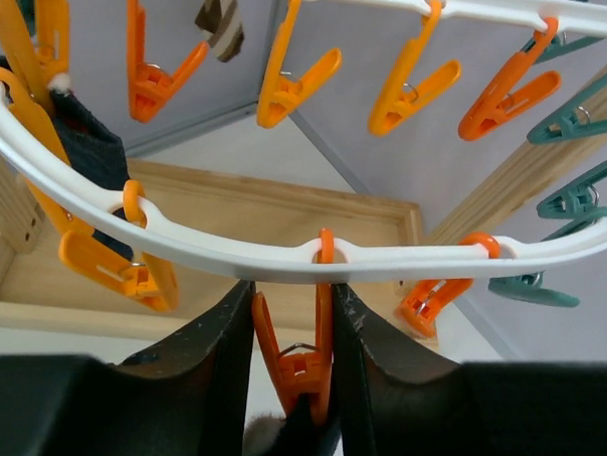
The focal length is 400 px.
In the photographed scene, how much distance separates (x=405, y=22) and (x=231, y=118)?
0.343 m

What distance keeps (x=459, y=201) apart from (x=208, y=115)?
0.463 m

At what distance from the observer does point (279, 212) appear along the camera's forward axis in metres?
0.617

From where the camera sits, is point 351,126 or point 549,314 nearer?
point 549,314

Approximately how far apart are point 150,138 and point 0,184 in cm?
29.7

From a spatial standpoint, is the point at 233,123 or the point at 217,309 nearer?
the point at 217,309

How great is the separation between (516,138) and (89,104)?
1.891 ft

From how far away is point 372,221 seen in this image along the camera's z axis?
649mm

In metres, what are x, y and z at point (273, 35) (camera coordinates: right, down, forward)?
(-0.051, -0.331, 0.676)

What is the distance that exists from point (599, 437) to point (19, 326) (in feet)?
1.825

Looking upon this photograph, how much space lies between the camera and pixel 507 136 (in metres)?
0.476

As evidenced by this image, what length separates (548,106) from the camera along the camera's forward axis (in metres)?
0.425

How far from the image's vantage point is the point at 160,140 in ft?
2.220

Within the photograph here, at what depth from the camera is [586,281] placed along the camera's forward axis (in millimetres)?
475

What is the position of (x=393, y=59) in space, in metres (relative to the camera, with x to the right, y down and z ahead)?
(0.126, -0.235, 0.550)

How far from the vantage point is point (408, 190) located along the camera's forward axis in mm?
636

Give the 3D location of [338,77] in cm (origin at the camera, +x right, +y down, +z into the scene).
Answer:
(5.7, -24.6, 64.2)

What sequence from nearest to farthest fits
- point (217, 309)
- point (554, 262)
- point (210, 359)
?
point (210, 359) → point (217, 309) → point (554, 262)

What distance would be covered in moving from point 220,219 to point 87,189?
1.619 ft

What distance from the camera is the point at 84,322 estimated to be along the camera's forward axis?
434 mm

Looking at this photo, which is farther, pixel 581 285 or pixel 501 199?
pixel 581 285

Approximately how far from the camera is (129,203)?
9.8cm

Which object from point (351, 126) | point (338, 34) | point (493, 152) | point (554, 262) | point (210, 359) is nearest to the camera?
point (210, 359)
